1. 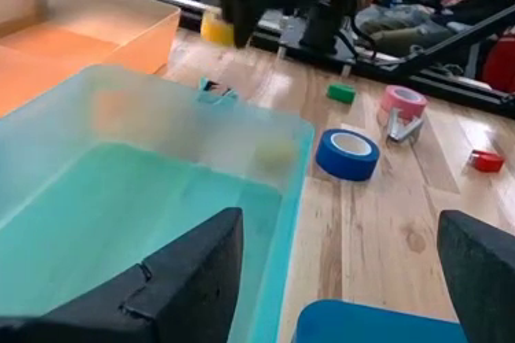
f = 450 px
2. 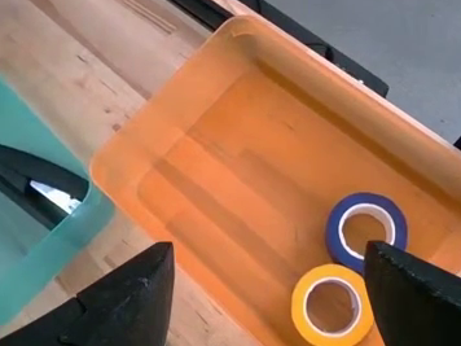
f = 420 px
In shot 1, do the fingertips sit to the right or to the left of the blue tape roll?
left
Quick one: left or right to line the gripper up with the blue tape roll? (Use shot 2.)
right
